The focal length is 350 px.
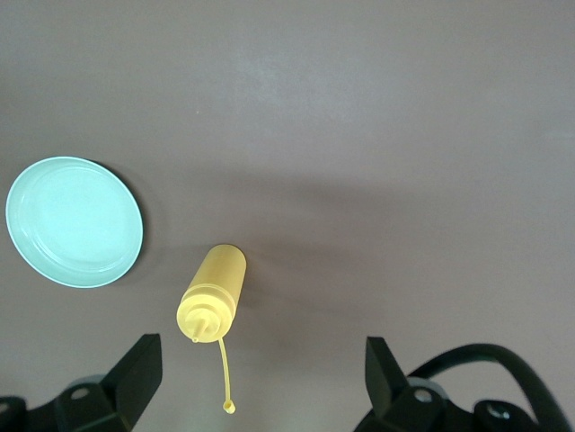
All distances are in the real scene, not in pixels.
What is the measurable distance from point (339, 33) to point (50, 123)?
0.423 metres

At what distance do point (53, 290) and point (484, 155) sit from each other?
69.9cm

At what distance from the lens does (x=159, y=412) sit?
2.024 feet

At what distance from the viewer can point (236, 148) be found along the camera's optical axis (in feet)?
1.637

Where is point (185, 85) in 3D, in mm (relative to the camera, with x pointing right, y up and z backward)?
(-144, 181, -478)

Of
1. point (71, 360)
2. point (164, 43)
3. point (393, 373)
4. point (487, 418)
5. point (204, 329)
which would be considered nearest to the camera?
point (487, 418)

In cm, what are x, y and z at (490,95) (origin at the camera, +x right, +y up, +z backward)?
(27.8, 16.9, -47.8)

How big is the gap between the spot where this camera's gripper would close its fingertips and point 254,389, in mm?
502

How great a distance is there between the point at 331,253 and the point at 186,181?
24.4 centimetres

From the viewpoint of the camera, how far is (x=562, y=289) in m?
0.550

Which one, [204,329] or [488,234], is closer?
[204,329]

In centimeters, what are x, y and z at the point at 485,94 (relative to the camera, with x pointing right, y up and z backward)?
(27.1, 17.1, -47.7)

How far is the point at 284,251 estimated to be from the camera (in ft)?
1.762

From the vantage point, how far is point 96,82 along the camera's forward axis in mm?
478

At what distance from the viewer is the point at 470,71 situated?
0.470m

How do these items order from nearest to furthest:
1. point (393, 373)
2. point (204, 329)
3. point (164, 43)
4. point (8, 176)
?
point (393, 373), point (204, 329), point (164, 43), point (8, 176)

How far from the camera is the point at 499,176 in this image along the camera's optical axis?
1.660 ft

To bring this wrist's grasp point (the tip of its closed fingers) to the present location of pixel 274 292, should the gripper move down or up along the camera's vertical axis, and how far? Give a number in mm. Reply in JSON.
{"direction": "down", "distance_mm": 60}

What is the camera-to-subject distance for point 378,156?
0.500m

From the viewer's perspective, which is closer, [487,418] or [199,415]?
[487,418]

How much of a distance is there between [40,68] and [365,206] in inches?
19.46

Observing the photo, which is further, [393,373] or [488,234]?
[488,234]

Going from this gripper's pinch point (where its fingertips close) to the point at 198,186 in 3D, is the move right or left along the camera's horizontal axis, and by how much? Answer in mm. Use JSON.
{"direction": "left", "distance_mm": 124}

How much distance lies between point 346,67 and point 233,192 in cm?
23.6

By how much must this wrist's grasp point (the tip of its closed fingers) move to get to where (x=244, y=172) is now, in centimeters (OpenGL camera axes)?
(-5.5, 12.5, -34.3)

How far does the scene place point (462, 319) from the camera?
564 mm

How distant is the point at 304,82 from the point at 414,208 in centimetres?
24.3
